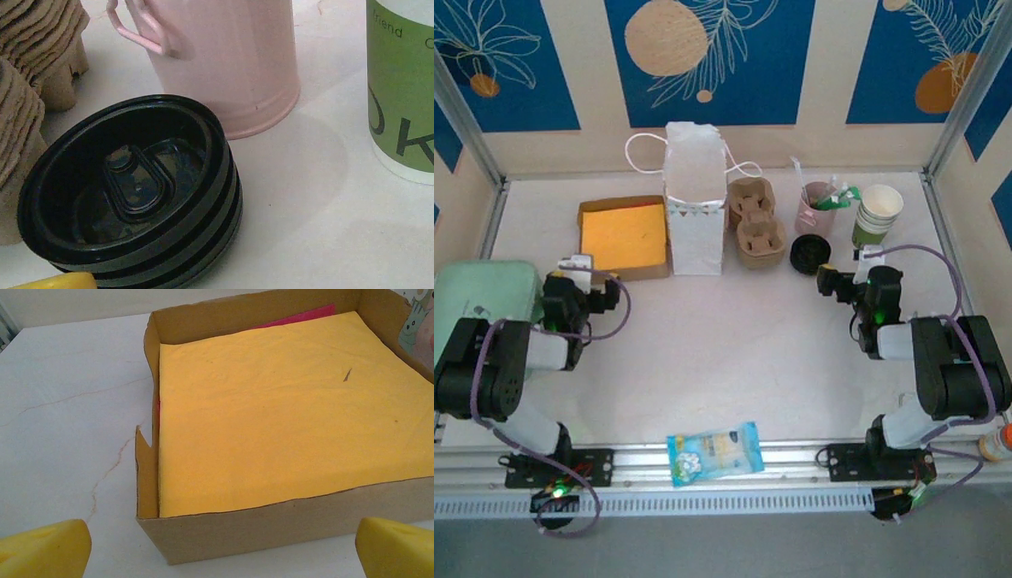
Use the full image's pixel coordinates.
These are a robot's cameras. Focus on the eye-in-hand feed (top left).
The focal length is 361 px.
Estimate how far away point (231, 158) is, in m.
0.16
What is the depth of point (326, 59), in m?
0.27
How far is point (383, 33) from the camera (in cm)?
13.8
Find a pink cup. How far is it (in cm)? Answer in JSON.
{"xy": [217, 26], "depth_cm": 16.9}
